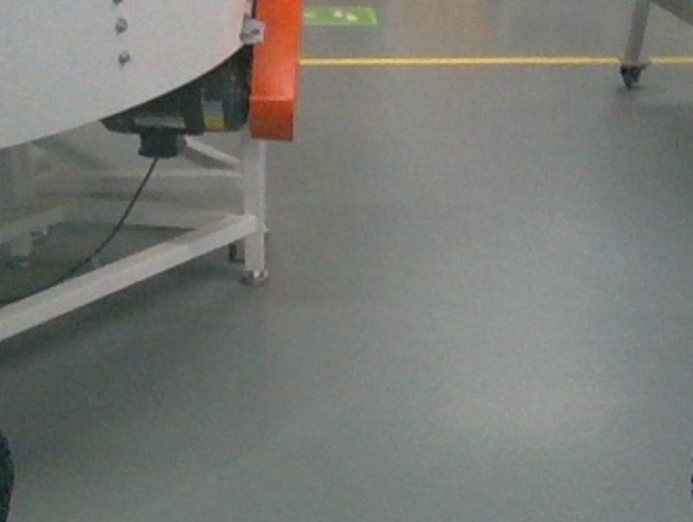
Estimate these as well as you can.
Query: Distance between point column 252, row 225 and point column 233, row 332 please
Measure in metres. Answer in JSON.
Result: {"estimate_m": 0.25}
Query: What's the z-distance of point column 195, row 254 from the camera in metres? Answer in JSON.
Result: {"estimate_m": 1.81}
Query: What's the distance to point column 233, row 332 from the camera position in metres? Answer in JSON.
Result: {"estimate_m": 1.81}
Query: What depth would a depth sensor at the camera report for point column 227, row 63 in metres? Answer in JSON.
Result: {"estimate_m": 1.58}
Query: Between point column 183, row 76 and point column 252, row 225, which is nearer the lens? Answer in JSON.
Result: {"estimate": "point column 183, row 76"}
Query: Determine whether point column 86, row 22 or point column 42, row 210 is closer to the camera. Answer in JSON.
Result: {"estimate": "point column 86, row 22"}
